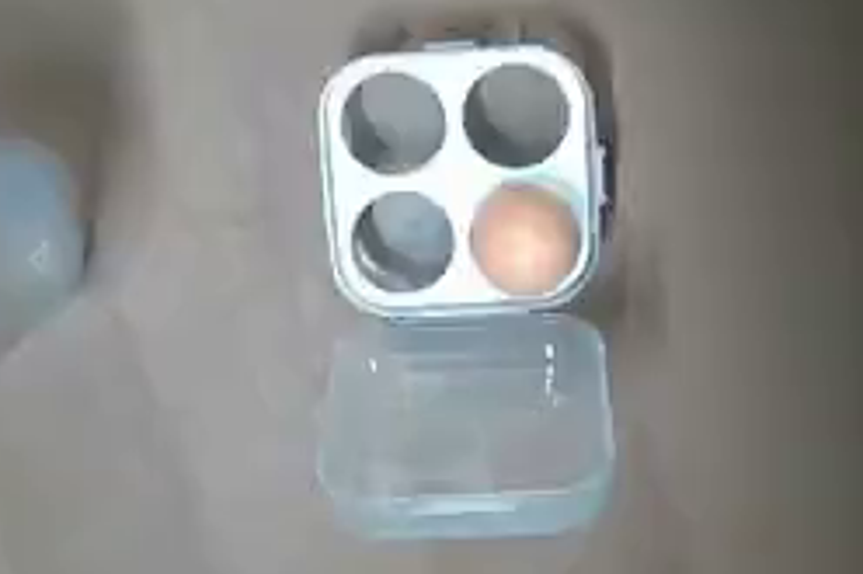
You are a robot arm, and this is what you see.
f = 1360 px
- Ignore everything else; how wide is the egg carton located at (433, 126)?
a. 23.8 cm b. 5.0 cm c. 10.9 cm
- c.
